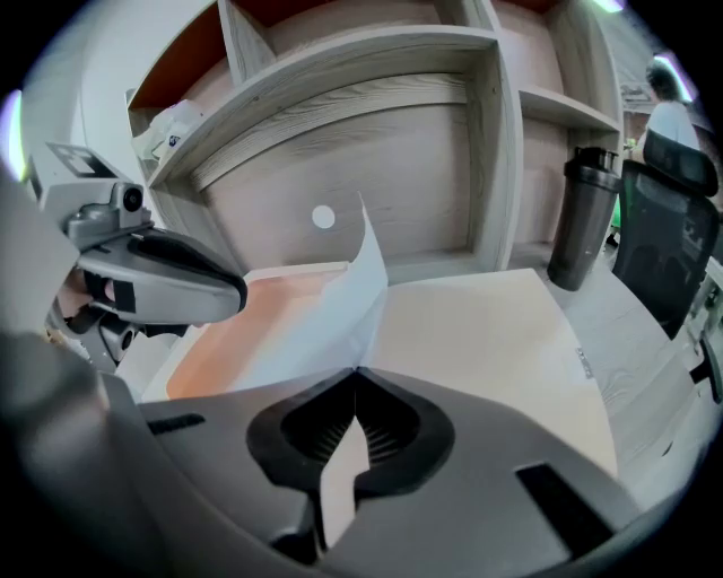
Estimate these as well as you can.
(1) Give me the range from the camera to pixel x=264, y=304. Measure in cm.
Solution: about 28.8 cm
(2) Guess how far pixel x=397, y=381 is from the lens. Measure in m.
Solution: about 0.088 m
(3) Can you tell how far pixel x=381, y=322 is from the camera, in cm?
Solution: about 22.9 cm
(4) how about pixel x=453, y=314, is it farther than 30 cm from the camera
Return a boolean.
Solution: false
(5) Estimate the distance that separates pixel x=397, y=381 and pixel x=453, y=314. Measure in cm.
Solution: about 15.0 cm
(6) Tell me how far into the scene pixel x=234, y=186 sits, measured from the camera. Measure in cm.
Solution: about 30.6 cm
